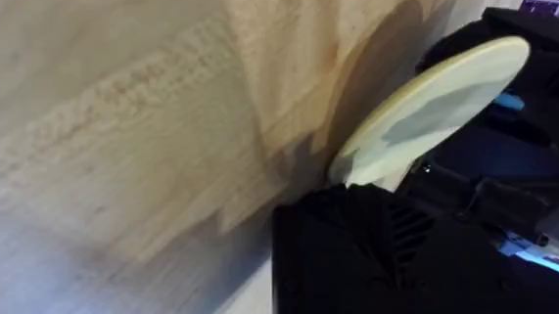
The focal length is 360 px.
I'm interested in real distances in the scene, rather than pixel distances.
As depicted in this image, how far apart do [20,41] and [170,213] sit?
0.056m

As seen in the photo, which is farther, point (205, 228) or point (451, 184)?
point (451, 184)

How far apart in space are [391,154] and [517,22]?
12.1 cm

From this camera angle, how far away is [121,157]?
72mm

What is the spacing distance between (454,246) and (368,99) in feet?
0.280

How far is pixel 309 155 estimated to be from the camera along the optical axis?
16.0 centimetres

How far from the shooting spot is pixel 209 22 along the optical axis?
0.076m

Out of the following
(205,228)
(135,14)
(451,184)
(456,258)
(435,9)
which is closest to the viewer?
(135,14)

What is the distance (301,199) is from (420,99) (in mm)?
69

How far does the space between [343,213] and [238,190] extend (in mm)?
65

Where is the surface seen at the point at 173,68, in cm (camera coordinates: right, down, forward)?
(-2.2, -1.8, 7.4)

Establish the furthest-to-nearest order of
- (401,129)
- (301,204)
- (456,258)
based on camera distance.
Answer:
(401,129)
(301,204)
(456,258)

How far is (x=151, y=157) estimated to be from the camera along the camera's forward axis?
0.079 metres

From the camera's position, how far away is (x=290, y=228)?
15.0 centimetres

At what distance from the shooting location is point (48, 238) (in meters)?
0.066

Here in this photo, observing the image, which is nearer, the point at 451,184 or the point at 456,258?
the point at 456,258

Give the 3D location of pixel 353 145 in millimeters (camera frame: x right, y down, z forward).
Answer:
(36, -6, 175)

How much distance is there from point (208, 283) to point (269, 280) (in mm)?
69

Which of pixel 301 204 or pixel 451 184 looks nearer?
pixel 301 204

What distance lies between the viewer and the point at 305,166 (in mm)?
160

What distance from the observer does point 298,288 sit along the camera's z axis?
126 mm

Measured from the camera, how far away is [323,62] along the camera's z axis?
0.425ft

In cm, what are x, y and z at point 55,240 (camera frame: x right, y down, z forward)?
(-4.4, 1.6, 6.7)
